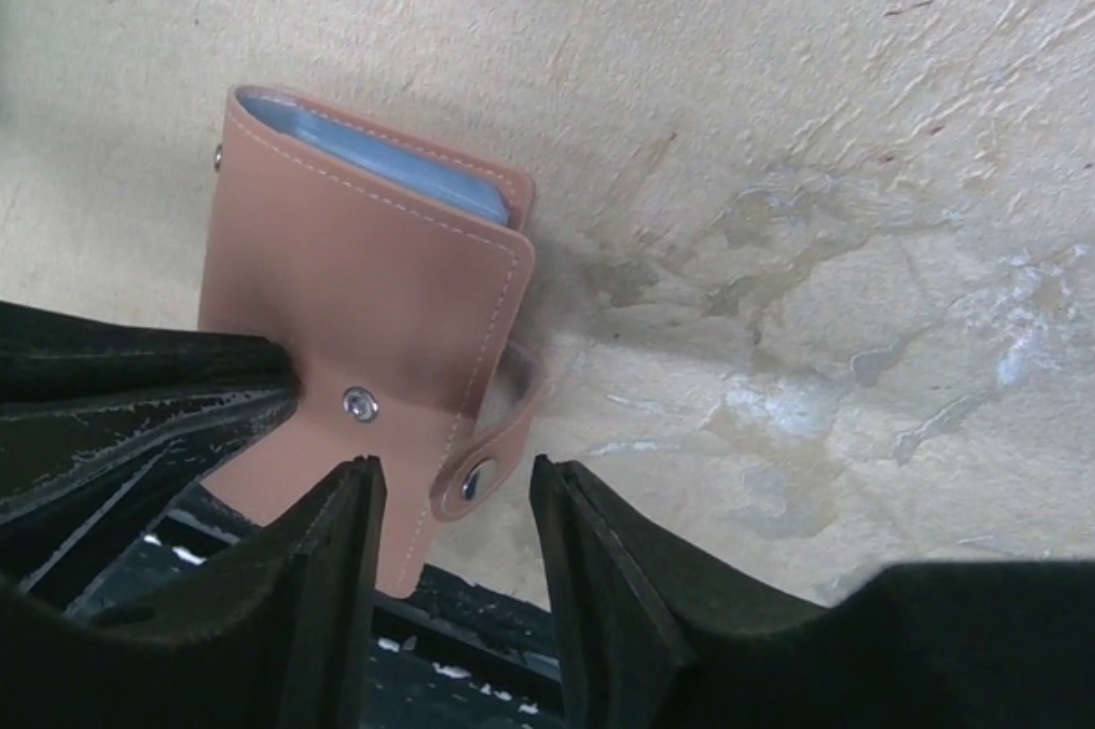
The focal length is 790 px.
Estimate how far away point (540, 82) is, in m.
0.164
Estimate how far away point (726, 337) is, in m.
0.173
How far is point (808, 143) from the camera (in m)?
0.152
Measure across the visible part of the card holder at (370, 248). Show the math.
True size ≈ 8.4 cm
Edges: (199, 323), (543, 372)
Size in pixels = √((543 − 199)² + (372 − 323)²) = 347 px
